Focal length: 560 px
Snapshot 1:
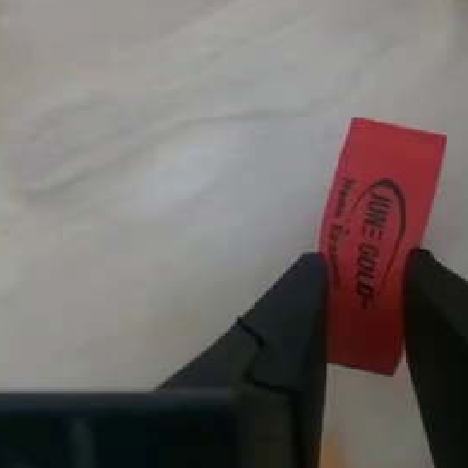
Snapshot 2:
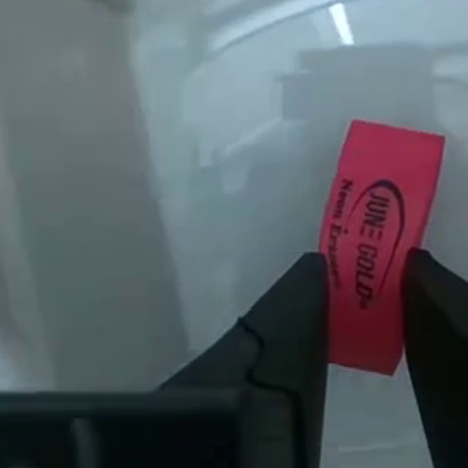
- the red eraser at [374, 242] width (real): 1.6cm
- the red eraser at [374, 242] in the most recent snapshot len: 4.7cm
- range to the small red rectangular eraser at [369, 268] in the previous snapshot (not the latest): 10.3cm
